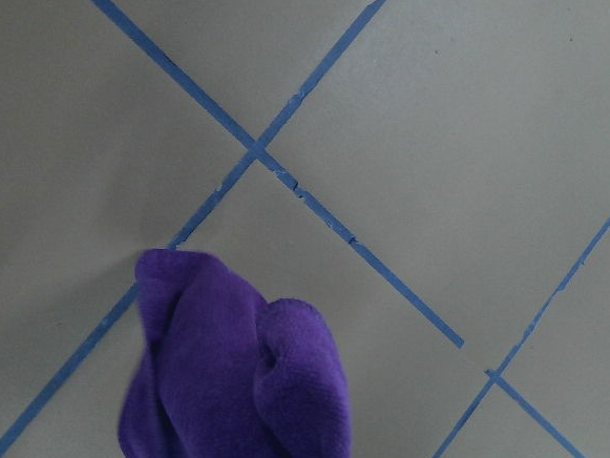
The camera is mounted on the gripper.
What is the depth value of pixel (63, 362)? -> The depth is 15 in.
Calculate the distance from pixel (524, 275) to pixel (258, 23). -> They're about 16 in apart.
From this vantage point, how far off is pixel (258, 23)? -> Somewhere near 15 in.
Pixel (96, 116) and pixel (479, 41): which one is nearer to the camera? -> Pixel (96, 116) is closer to the camera.
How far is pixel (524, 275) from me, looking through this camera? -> The camera is 22 in from pixel (524, 275).
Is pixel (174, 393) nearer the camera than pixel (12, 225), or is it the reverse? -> I'd say pixel (174, 393).
